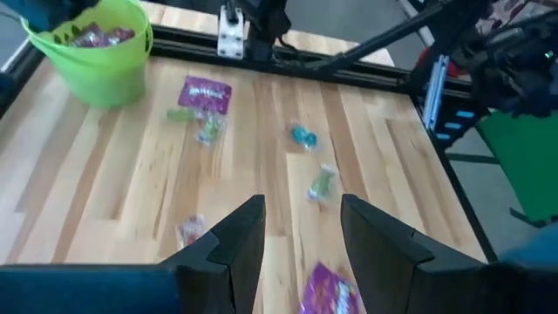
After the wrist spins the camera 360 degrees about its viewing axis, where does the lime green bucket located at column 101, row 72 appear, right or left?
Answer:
left
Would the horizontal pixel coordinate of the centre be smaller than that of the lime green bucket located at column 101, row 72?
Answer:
no
